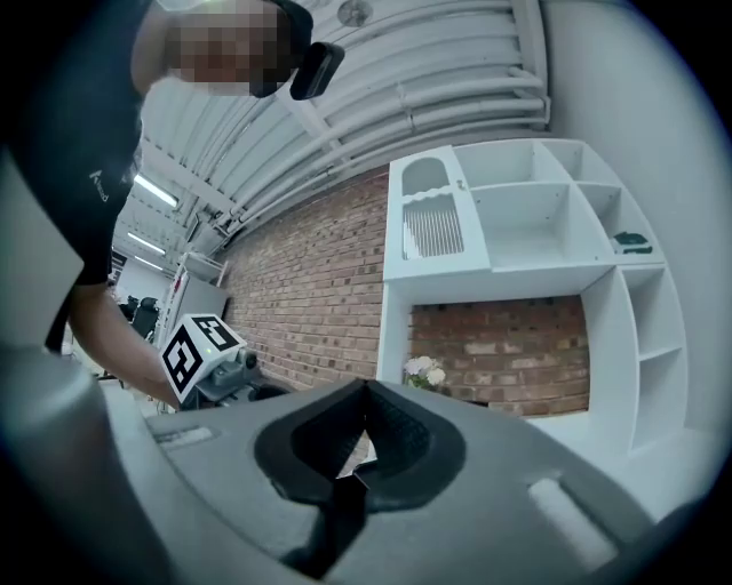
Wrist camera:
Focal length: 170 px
Could you estimate how far pixel column 280, row 334 is from the camera in m?
1.186
Which is closest to the camera between pixel column 444, row 267 and pixel column 416, row 303?
pixel column 444, row 267
Can you tell if pixel column 233, row 234 is more than 1 metre away from the camera?
Yes.
How much distance separates the camera from pixel column 261, row 171 in m?
1.879
Find the depth of pixel column 470, row 296. Give it in m.
0.574
Pixel column 470, row 296 and pixel column 261, row 171: distance in m?
2.799
Camera-to-pixel column 323, row 306 range in m?
1.080
